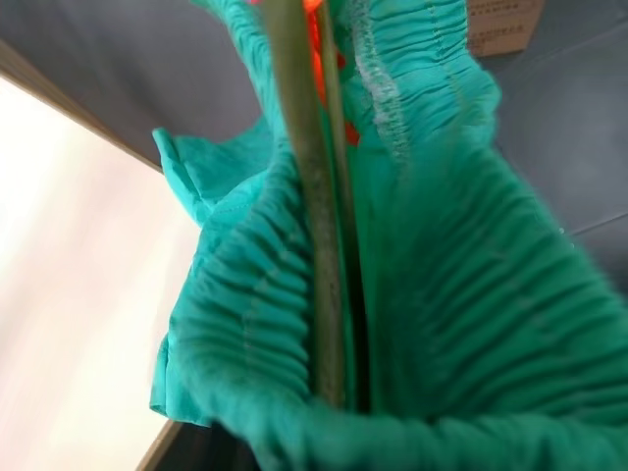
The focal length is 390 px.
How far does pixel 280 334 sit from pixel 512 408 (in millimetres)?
45

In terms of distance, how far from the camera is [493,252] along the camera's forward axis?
0.09 metres

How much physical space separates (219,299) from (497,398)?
0.06 m

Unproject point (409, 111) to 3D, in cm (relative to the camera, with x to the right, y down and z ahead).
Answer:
(3.0, -3.8, 11.6)

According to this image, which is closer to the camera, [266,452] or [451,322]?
[266,452]

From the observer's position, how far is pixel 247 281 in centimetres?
8.0

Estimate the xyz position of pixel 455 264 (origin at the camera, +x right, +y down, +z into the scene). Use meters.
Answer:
(0.034, 0.006, 0.090)

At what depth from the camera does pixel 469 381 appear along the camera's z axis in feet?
0.25

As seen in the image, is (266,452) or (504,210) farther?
(504,210)

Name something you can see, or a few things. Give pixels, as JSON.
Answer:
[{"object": "thin olive wire hanger", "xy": [322, 225]}]

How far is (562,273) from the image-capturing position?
0.08 m

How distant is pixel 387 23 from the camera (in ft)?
0.39

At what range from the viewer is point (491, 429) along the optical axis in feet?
0.20

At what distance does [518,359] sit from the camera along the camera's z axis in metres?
0.07

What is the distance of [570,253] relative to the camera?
82 mm

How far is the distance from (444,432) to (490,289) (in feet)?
0.11
